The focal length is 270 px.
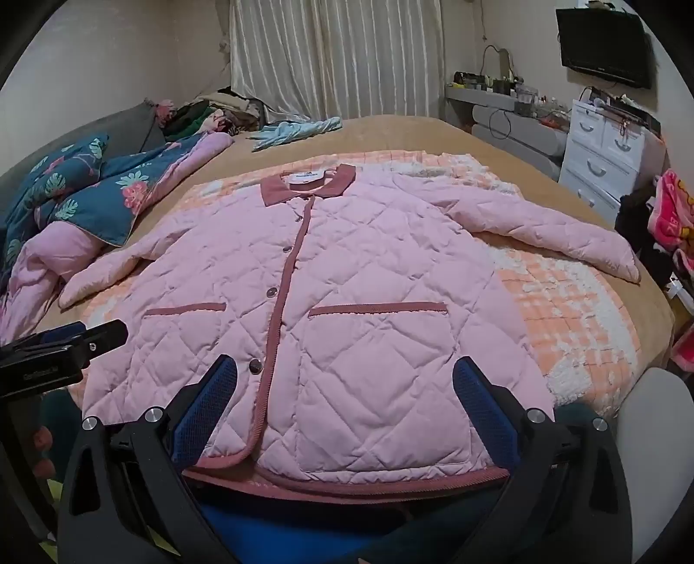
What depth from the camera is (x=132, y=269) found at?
1.452 feet

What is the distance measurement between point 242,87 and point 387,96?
1550 mm

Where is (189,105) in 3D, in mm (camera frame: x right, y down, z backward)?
(-1382, -1588, -1654)

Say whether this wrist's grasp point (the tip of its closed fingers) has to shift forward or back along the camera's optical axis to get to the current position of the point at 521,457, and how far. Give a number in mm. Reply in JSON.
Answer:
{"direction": "back", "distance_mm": 82}

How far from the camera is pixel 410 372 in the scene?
0.203 m

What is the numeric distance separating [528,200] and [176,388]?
0.737 meters

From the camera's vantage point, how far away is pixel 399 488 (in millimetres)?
164

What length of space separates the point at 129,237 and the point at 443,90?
3104 millimetres

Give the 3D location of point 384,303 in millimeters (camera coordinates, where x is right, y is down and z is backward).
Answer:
(40, 18, -262)

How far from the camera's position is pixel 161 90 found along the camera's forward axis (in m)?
1.639

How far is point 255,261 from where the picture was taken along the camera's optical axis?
36.0cm

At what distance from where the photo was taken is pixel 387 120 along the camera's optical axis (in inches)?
54.88

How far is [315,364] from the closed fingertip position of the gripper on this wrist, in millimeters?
101

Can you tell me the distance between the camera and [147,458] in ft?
0.140

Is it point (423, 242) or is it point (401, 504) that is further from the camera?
point (423, 242)

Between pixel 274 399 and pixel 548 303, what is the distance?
13.62 inches

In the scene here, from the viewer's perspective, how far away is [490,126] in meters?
1.640

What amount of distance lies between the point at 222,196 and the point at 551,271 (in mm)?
803

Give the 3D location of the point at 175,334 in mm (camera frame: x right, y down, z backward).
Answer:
(-190, 56, -251)

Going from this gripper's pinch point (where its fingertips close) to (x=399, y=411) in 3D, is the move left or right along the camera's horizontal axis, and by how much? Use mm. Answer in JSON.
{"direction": "right", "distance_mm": 41}

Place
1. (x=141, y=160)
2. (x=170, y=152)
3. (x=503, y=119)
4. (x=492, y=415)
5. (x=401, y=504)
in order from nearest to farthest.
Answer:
(x=492, y=415) → (x=401, y=504) → (x=141, y=160) → (x=170, y=152) → (x=503, y=119)

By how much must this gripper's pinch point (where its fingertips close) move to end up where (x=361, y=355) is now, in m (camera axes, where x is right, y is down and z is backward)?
(0.013, 0.023, -0.090)

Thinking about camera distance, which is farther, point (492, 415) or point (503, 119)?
point (503, 119)

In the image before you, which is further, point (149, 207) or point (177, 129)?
point (177, 129)

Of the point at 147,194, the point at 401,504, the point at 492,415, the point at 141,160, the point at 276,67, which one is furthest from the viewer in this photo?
the point at 276,67

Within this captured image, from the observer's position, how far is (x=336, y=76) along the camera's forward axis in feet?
7.003

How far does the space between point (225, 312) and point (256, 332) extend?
0.051m
